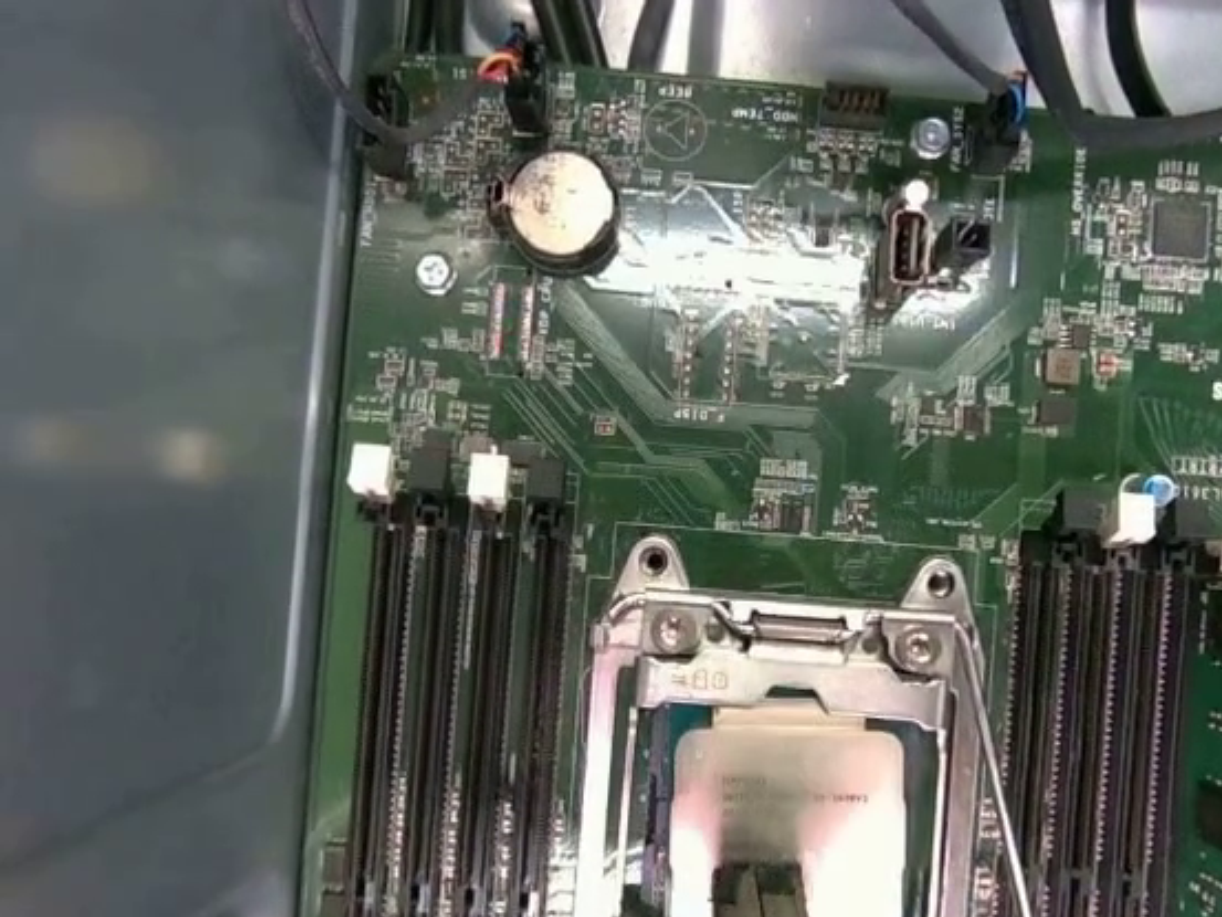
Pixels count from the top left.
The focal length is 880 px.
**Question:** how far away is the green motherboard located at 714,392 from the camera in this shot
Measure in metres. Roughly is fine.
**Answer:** Somewhere near 0.17m.

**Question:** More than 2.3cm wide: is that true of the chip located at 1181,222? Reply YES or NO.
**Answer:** NO

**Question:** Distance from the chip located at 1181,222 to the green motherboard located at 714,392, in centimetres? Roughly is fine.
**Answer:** My estimate is 10cm.

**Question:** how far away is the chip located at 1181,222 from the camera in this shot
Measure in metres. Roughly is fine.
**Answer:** The chip located at 1181,222 sits about 0.17m away.

